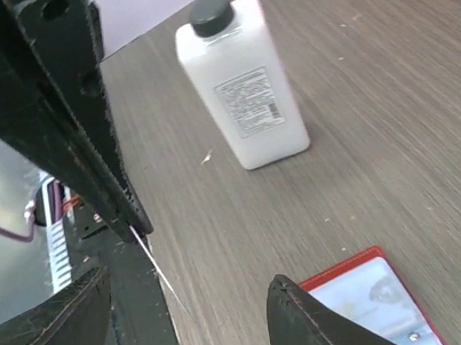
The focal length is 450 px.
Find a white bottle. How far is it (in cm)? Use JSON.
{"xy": [224, 48], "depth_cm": 35.0}
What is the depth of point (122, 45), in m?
0.79
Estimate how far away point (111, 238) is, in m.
0.52
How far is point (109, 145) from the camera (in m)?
0.17
